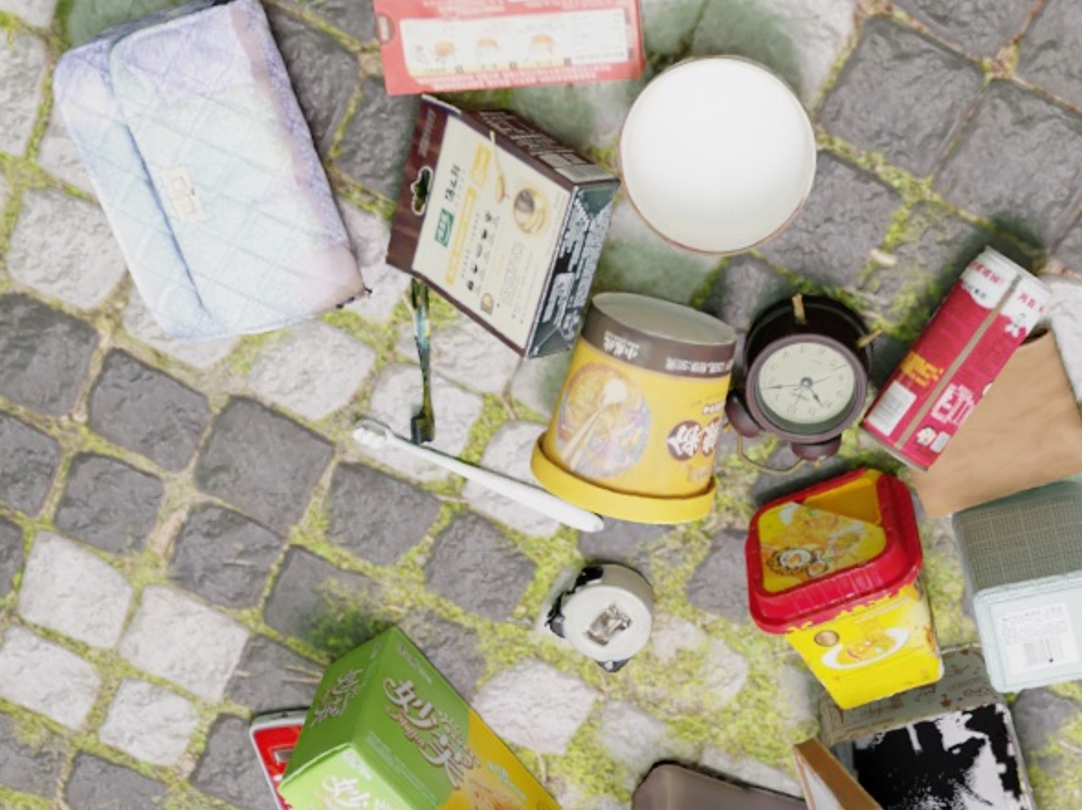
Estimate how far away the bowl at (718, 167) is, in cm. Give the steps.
Edge pixels: (719, 55), (719, 256)
True span across the view ≈ 11.7 cm
Span in pixels = 256 − 55 = 201 px
Focal length ≈ 1680 px
Distance = focal length × true span ÷ span in pixels = 1680 × 11.7 ÷ 201 = 97.8 cm
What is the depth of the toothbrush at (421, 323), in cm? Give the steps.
Edge pixels: (419, 171), (423, 444)
True span across the view ≈ 17.5 cm
Span in pixels = √((423 − 419)² + (444 − 171)²) = 273 px
Distance = focal length × true span ÷ span in pixels = 1680 × 17.5 ÷ 273 = 107.7 cm
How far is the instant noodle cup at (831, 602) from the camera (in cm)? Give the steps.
Edge pixels: (819, 480), (857, 707)
True span across the view ≈ 15.1 cm
Span in pixels = √((857 − 819)² + (707 − 480)²) = 230 px
Distance = focal length × true span ÷ span in pixels = 1680 × 15.1 ÷ 230 = 110.3 cm
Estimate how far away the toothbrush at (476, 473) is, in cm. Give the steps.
Edge pixels: (353, 425), (602, 525)
True span across the view ≈ 18.1 cm
Span in pixels = √((602 − 353)² + (525 − 425)²) = 268 px
Distance = focal length × true span ÷ span in pixels = 1680 × 18.1 ÷ 268 = 113.5 cm
